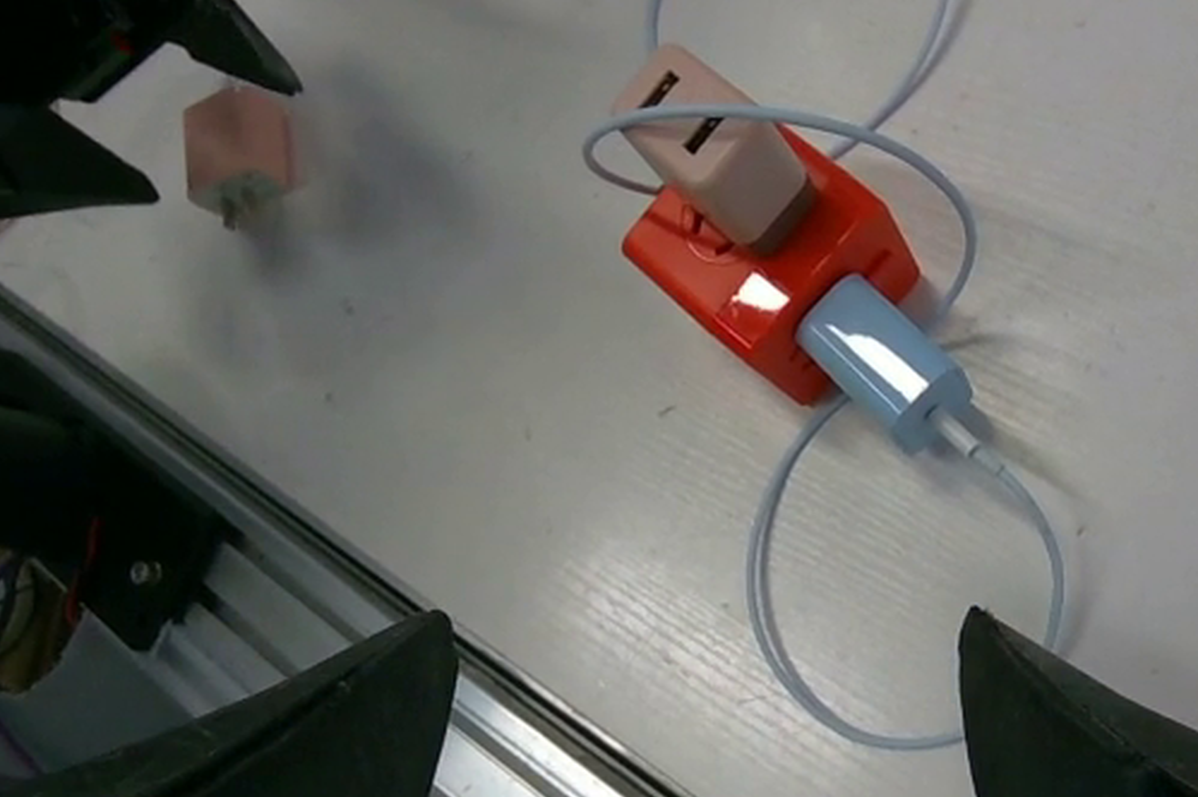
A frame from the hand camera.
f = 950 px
the light blue plug at [863, 339] measured length - 4.5cm
the light blue plug at [863, 339] span across - 2.7cm
measured distance the light blue plug at [863, 339] to the pink plug at [238, 135] - 31.5cm
